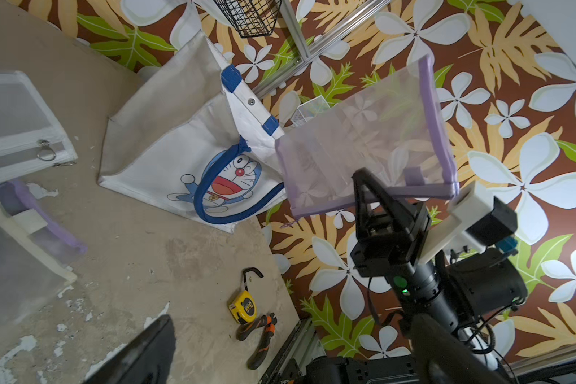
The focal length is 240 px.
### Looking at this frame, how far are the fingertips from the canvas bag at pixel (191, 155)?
13.9 inches

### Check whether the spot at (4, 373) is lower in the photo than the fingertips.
yes

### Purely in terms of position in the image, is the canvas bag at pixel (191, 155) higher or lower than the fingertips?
higher

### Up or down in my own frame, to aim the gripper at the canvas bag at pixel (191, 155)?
down

